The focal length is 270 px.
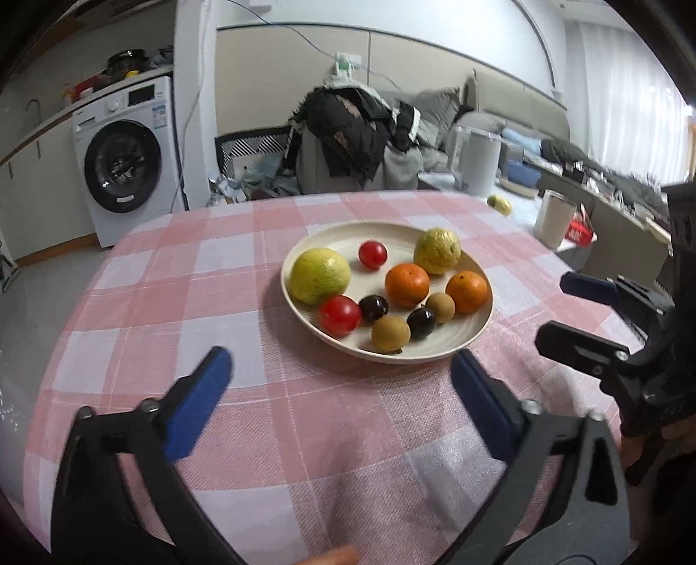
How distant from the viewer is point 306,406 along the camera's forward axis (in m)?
0.160

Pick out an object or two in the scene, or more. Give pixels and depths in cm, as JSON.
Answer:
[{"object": "round worktop", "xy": [182, 278], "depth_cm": 26.0}, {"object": "wrinkled yellow fruit", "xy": [436, 251], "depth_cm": 25.0}, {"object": "cream round plate", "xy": [479, 265], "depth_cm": 25.3}, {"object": "large yellow-green citrus", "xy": [320, 275], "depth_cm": 20.5}, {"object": "small red tomato", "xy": [372, 254], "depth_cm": 26.7}]

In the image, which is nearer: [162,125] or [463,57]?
[162,125]

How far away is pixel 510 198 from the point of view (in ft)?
2.780

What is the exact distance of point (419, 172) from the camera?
1.190 metres

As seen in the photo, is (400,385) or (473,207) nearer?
(400,385)

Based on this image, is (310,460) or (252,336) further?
(252,336)

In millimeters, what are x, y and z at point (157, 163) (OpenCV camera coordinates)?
(-878, -518, 980)

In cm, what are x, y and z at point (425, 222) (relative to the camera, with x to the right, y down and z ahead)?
(12.8, -7.6, 39.1)

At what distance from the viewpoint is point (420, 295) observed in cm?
21.9

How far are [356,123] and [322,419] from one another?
3.518 ft

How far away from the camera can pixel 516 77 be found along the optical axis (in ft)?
5.494

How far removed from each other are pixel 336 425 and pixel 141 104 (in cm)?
142.8

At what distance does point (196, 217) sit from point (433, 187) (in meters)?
0.748

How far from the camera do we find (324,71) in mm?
1423

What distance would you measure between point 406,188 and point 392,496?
48.44 inches

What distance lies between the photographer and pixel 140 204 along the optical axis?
1.028 m

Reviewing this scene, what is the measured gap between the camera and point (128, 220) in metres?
1.057
